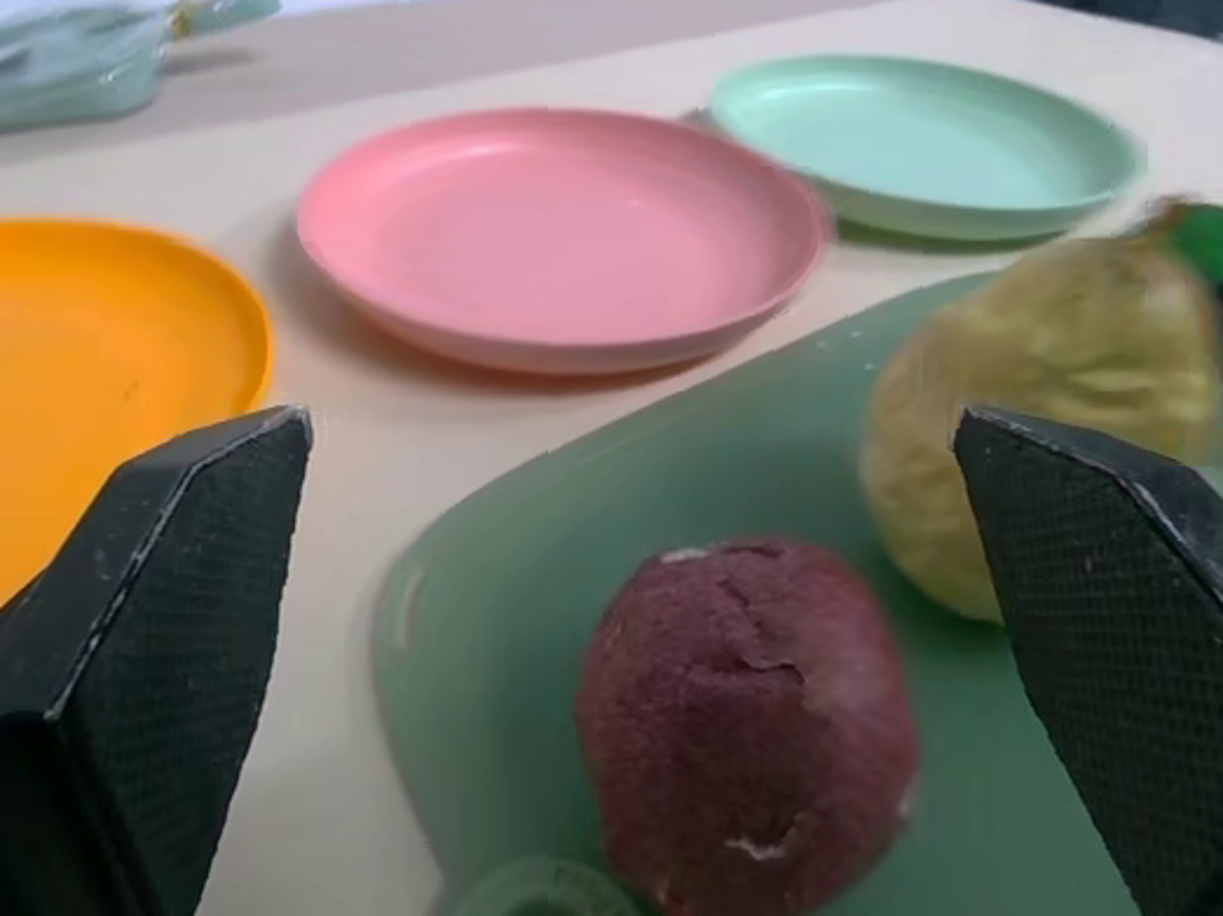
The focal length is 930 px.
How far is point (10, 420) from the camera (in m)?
0.259
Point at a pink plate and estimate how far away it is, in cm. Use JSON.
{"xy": [563, 230], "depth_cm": 36.2}
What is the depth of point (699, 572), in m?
0.145
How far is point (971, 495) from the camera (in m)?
0.097
